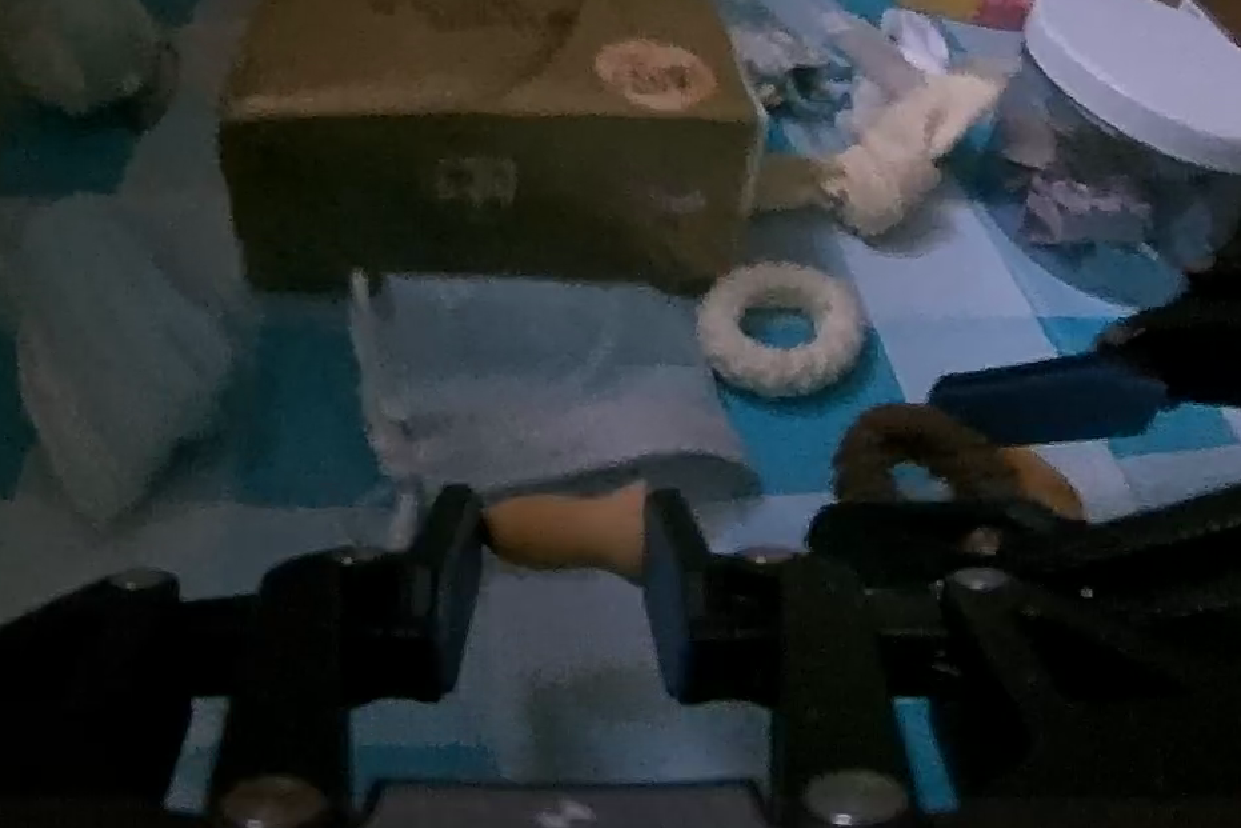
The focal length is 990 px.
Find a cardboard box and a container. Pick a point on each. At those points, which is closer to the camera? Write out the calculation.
Cardboard box: at (429, 103), depth ≈ 23.1 cm
Container: at (1141, 134), depth ≈ 25.5 cm
Comparison: 23.1 < 25.5
Closer to the camera: cardboard box
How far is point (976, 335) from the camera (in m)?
0.273
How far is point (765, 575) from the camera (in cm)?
10.4
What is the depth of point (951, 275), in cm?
29.2
